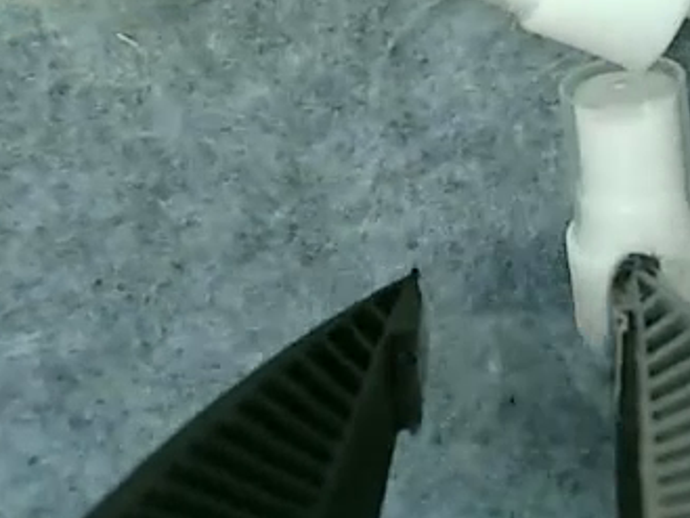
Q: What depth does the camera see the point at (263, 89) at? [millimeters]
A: 142 mm
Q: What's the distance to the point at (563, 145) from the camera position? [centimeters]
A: 14.0 cm
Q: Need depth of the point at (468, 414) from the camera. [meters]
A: 0.176 m
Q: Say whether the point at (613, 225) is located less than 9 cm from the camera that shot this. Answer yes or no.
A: No
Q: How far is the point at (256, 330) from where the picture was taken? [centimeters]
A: 16.9 cm
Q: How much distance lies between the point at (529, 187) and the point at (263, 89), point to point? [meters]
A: 0.044 m
